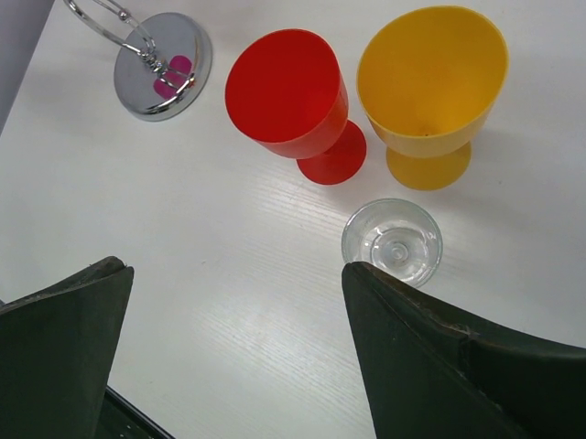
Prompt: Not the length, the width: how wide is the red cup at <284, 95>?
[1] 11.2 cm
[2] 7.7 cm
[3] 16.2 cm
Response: 2

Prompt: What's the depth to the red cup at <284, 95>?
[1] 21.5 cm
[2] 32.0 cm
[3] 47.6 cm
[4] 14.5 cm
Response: 2

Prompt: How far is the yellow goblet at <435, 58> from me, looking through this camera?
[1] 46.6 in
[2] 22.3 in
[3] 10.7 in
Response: 3

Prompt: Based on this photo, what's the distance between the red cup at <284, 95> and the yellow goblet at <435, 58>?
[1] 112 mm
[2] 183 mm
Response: 1

